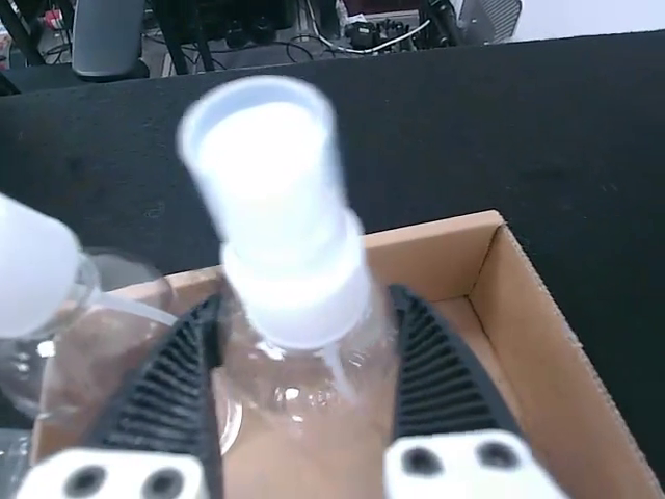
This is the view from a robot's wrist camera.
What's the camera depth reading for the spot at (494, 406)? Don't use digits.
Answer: eighty-eight millimetres
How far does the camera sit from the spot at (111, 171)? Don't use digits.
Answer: two hundred thirty millimetres
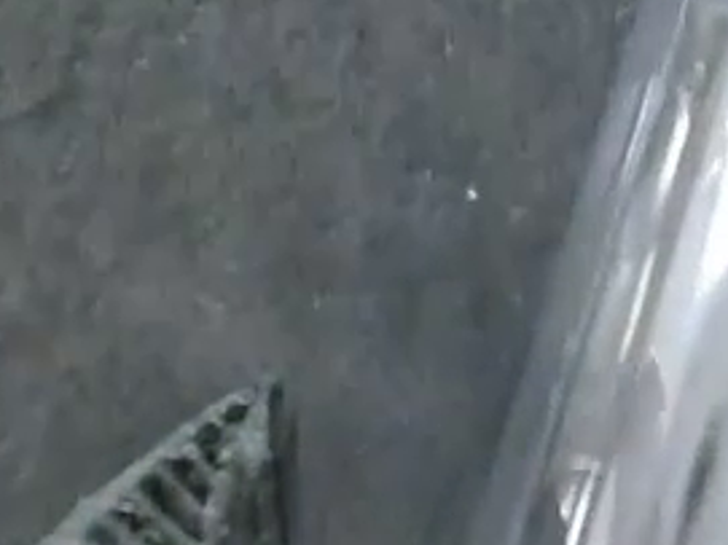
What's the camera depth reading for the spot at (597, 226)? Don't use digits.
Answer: one hundred thirty-eight millimetres
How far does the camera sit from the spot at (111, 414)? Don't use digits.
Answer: one hundred forty-seven millimetres
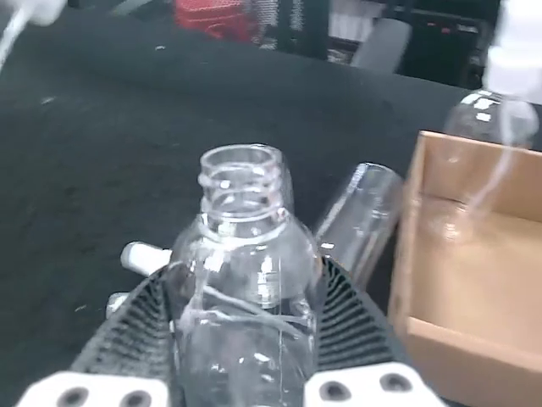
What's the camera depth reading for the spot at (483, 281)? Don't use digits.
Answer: two hundred forty-five millimetres
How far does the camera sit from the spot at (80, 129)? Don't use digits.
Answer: three hundred fifty-eight millimetres
